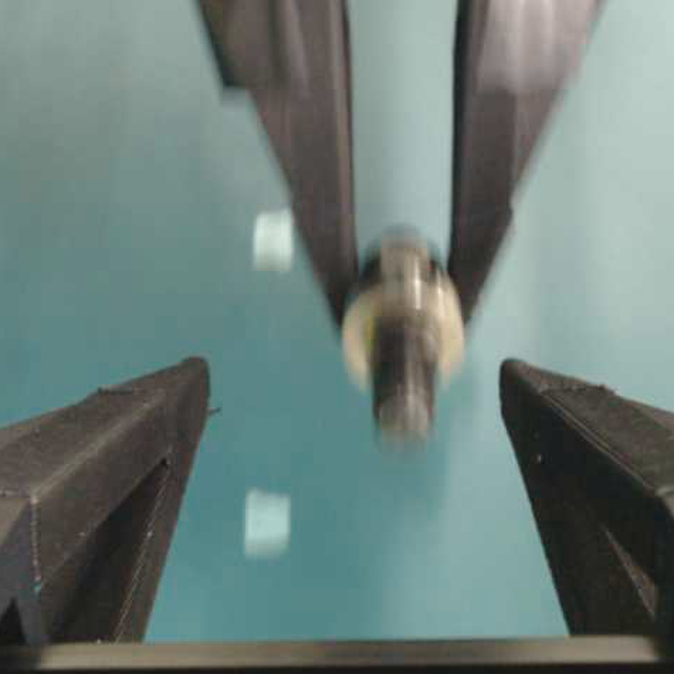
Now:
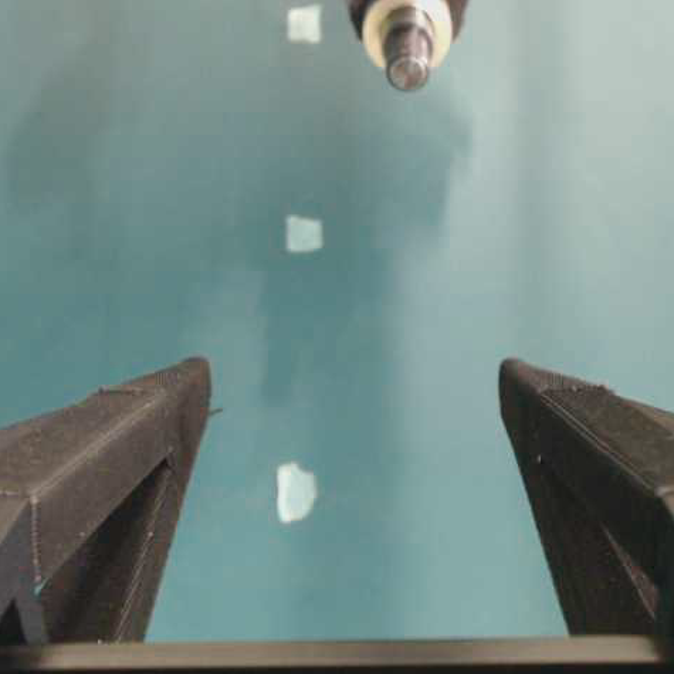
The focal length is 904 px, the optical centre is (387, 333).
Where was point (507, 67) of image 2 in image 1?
[523, 285]
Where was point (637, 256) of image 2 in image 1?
out of view
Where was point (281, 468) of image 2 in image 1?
out of view
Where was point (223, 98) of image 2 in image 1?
[168, 332]
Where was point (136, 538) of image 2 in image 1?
on the gripper
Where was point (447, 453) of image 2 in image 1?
out of view
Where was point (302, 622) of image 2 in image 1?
out of view
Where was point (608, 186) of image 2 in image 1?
hidden
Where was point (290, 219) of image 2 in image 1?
[248, 500]
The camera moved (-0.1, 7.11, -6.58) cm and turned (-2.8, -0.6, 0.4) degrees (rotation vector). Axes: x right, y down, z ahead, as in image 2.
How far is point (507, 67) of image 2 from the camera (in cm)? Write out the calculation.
Same point in image 1: (523, 285)
Lens distortion: small
Without the rotation = (523, 285) rotated by (2.8, 0.6, -0.4) degrees = (533, 239)
Parallax in y = 239 - 67 = 172 px
Pixels from centre = 239 - 333 = -94 px
Depth = (focal length * move down - pixels from centre * move ahead) / parallax = (904 * 7.11 - (-94) * (-6.58)) / 172 = (6427.44 - 618.52) / 172 = 5808.92 / 172 = 33.8 cm
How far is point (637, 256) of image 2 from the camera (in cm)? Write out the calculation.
Same point in image 1: out of view, so can't triangulate
Depth by eye: about 31.1 cm
